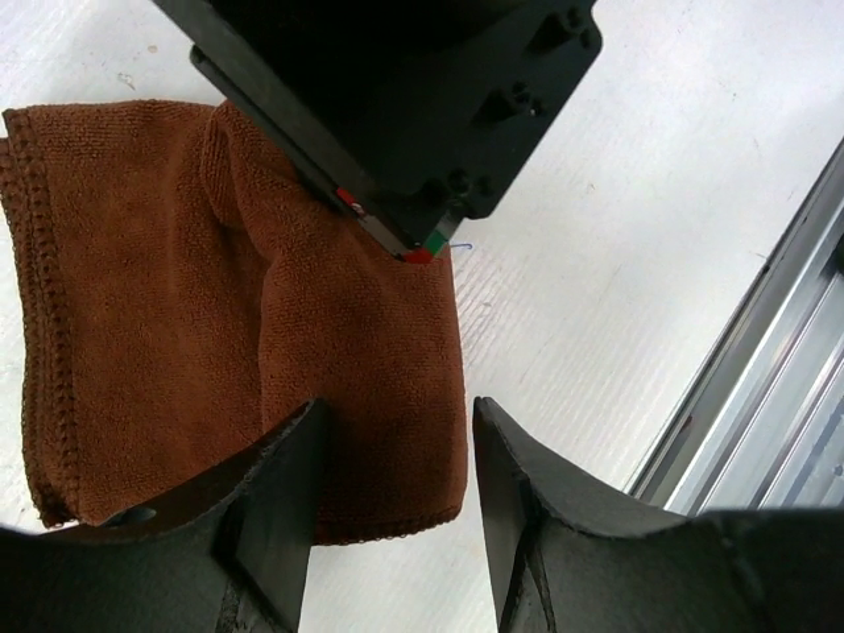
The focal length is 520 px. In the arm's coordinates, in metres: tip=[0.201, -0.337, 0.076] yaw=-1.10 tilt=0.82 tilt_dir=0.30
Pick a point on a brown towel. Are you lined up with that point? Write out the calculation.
Brown towel: at (201, 300)
Spot straight below the gripper: (399, 402)
Offset right in the picture: about -0.061 m
Offset up in the picture: about 0.030 m
Picture right, in the arm's axes = (cos(yaw), sin(yaw)) = (cos(-1.10), sin(-1.10)) = (0.454, -0.891)
Picture up, in the arm's axes = (-sin(yaw), cos(yaw)) = (0.891, 0.454)
Move = offset right * picture right + offset up * picture up = -0.061 * (0.454, -0.891) + 0.030 * (0.891, 0.454) = (-0.001, 0.068) m
New position = tip + move = (0.201, -0.337) + (-0.001, 0.068) = (0.200, -0.269) m
Length of the move = sqrt((-0.001)^2 + 0.068^2) = 0.068 m
Lined up (within 0.02 m)? 0.068 >= 0.02, so no
